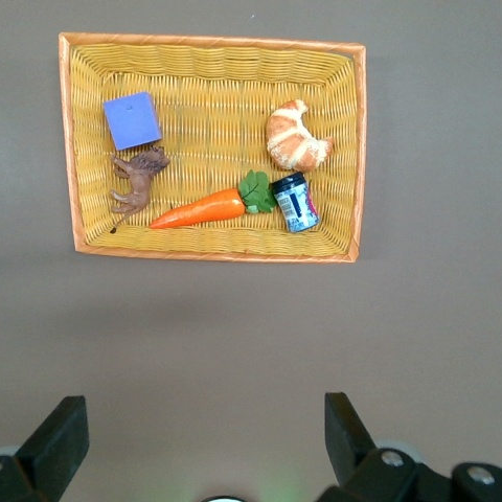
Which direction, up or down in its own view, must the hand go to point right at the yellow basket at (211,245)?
up
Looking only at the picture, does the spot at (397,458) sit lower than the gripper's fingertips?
yes
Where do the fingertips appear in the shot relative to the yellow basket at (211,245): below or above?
below
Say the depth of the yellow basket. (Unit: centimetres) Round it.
~58 cm
